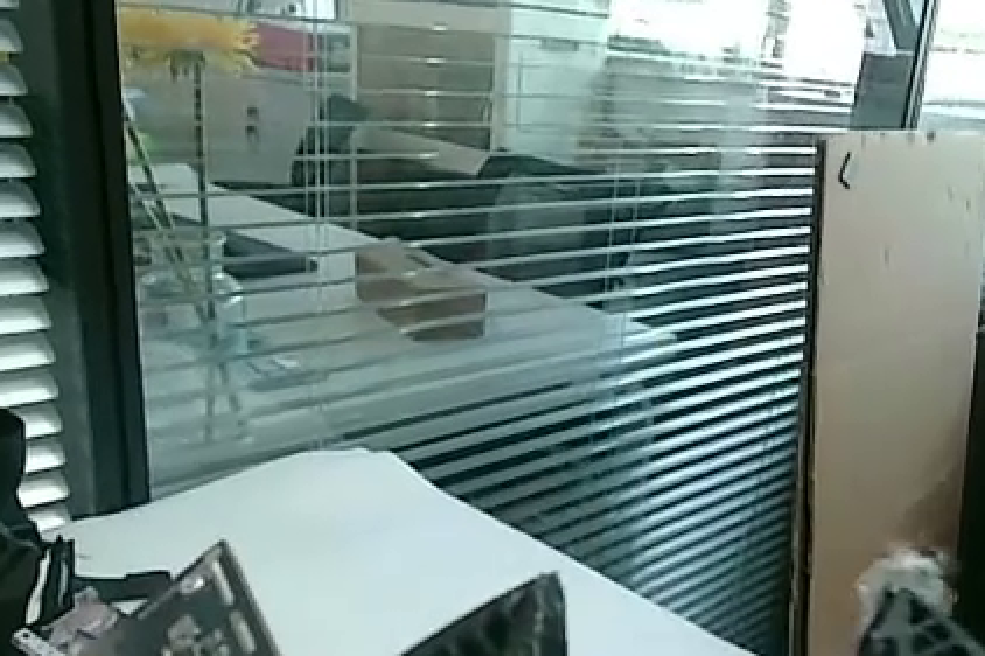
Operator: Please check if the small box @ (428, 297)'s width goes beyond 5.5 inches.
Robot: nope
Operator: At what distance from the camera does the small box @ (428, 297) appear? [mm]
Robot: The depth is 843 millimeters.
